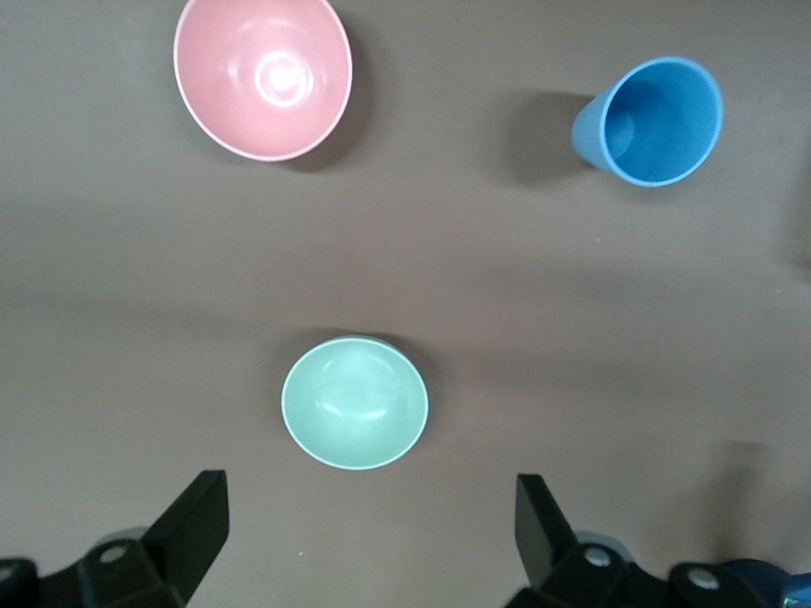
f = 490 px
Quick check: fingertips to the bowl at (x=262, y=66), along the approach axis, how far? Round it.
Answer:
11in in the pointing direction.
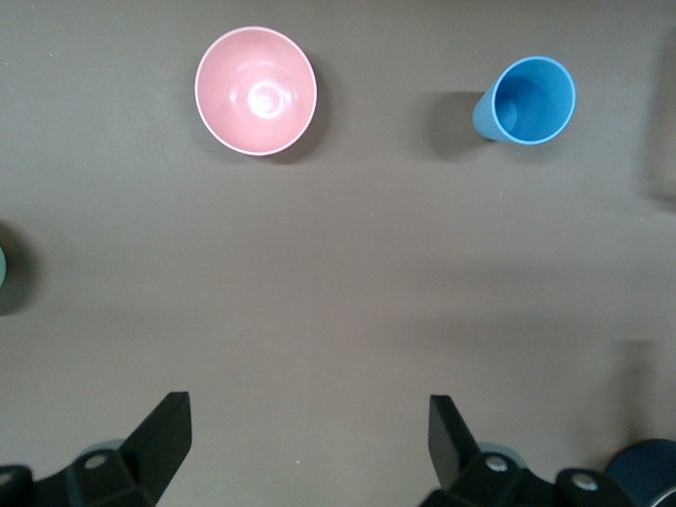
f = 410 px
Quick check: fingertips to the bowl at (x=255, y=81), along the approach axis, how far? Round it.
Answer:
14in in the pointing direction.
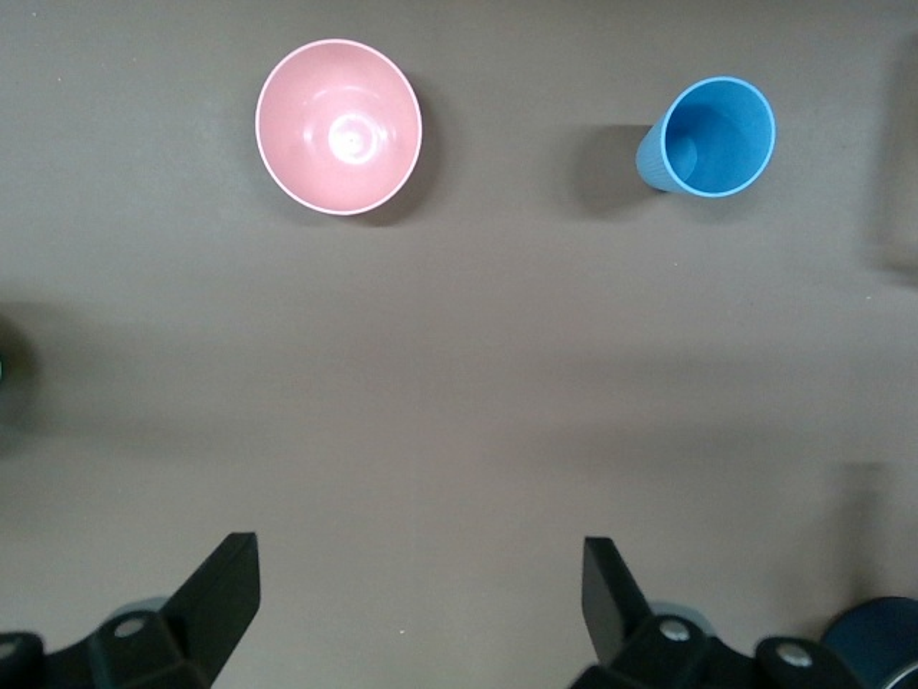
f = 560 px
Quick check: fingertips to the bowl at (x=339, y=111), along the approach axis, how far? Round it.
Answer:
14in in the pointing direction.
